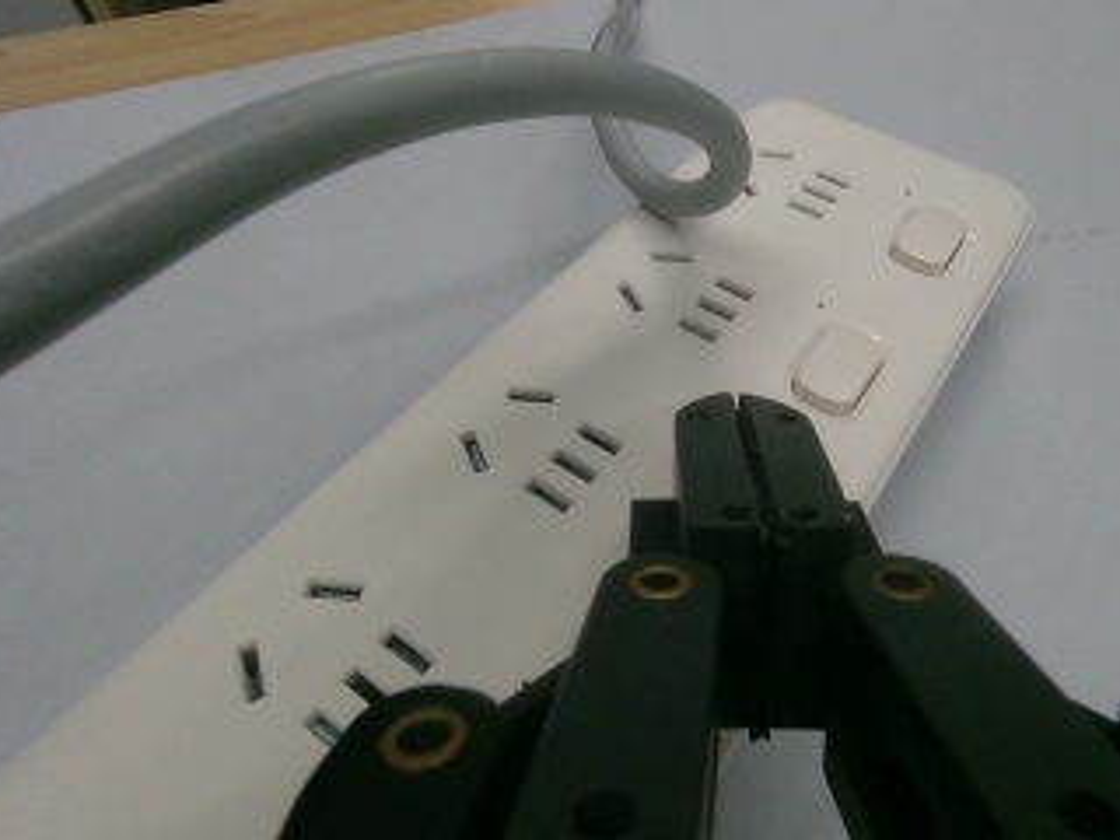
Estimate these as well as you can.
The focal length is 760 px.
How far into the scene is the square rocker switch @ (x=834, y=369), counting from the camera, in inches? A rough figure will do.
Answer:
approximately 5 in
